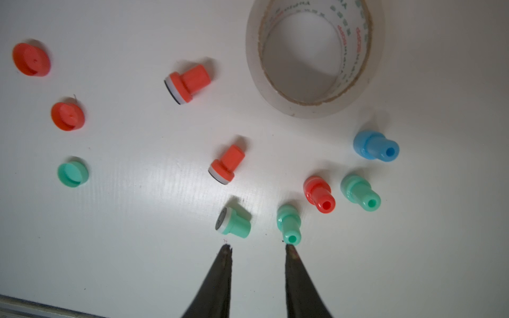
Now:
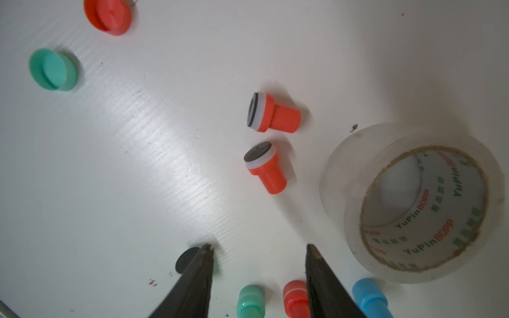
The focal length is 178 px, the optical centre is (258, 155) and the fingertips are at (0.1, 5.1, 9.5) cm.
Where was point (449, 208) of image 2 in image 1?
[351, 21]
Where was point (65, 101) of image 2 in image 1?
[91, 187]
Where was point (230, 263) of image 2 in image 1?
[254, 203]
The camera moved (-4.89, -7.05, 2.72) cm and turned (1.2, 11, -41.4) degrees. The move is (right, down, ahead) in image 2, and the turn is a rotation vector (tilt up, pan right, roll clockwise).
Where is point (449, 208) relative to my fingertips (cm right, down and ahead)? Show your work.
Same point in image 1: (351, 21)
Lens distortion: small, but non-square pixels can throw off triangulation
Depth ≈ 13.5 cm
Right of the camera ≈ 14.5 cm
Down from the camera ≈ 3.8 cm
From the fingertips = (right, down, depth) − fingertips = (14.5, 3.8, 13.5) − (0.1, 5.1, 9.5) = (14.4, -1.3, 4.0) cm
Between the fingers? no
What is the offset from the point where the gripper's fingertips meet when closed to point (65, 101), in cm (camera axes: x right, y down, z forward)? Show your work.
Same point in image 1: (91, 187)
Lens distortion: small, but non-square pixels can throw off triangulation
Depth ≈ 13.4 cm
Right of the camera ≈ -14.6 cm
Down from the camera ≈ -3.8 cm
From the fingertips = (right, down, depth) − fingertips = (-14.6, -3.8, 13.4) − (0.1, 5.1, 9.5) = (-14.7, -8.9, 3.9) cm
Between the fingers? no
